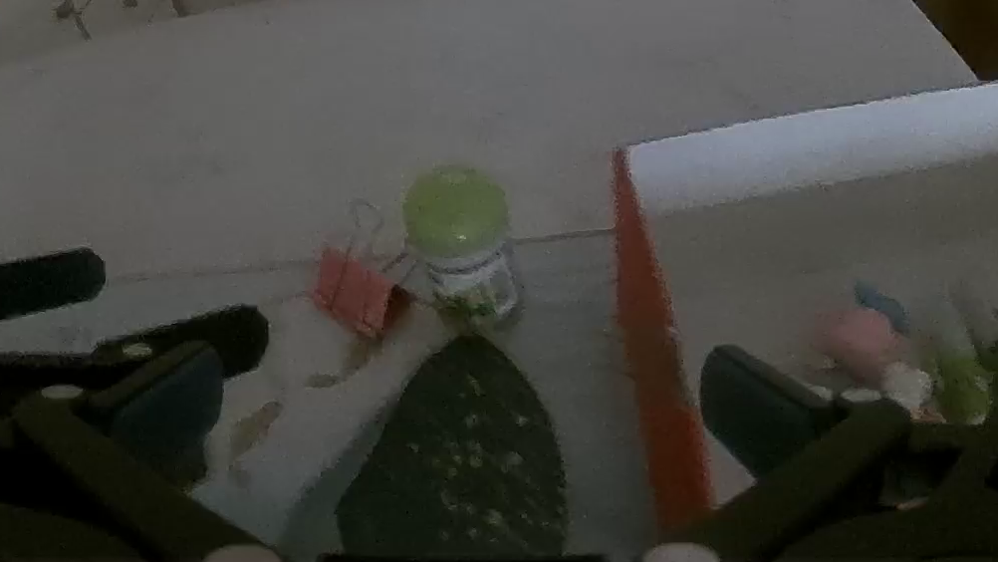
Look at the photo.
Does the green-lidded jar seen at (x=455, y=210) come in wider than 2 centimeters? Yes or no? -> Yes
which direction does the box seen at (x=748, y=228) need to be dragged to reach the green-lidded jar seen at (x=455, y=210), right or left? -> Left
